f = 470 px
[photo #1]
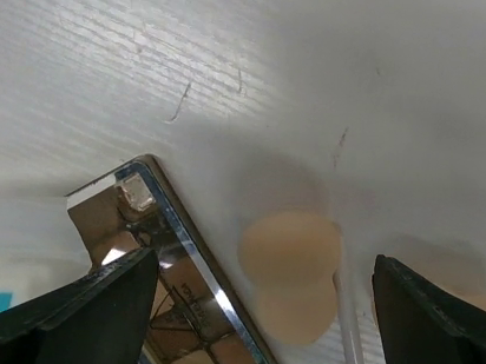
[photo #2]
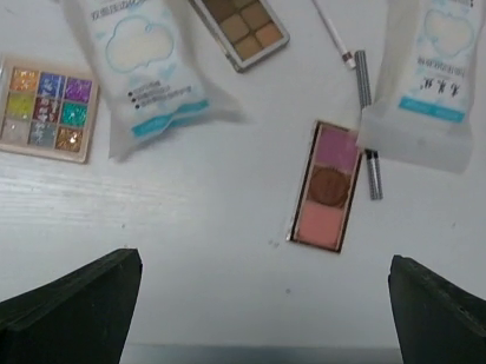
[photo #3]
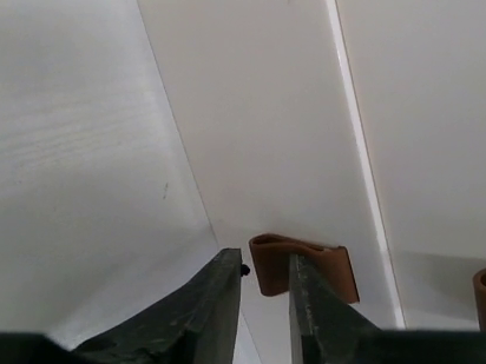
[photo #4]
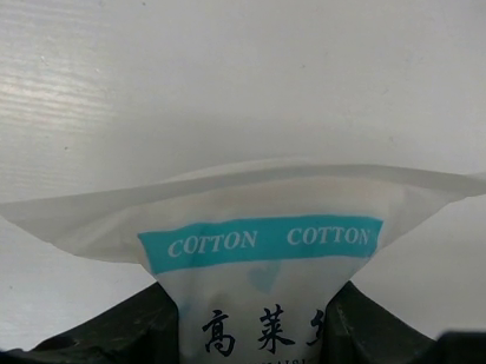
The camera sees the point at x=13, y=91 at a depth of 28.2 cm.
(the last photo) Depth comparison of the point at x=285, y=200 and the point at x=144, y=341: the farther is the point at x=285, y=200.
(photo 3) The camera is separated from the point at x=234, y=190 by 16.0 cm.
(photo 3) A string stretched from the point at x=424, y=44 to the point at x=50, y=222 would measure 11.3 cm.
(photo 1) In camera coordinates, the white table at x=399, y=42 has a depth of 17.5 cm.
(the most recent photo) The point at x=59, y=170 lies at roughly 29.2 cm from the camera.
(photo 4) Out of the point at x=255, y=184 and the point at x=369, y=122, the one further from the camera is the point at x=369, y=122.
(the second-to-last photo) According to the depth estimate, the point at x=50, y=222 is 14.1 cm from the camera.
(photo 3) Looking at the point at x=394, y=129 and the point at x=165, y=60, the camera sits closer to the point at x=394, y=129.
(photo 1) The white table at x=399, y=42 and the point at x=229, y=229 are 10.0 cm apart.
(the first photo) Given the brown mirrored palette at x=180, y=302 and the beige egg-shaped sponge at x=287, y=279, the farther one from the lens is the brown mirrored palette.
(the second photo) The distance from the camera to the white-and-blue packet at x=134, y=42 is 33.2 cm.
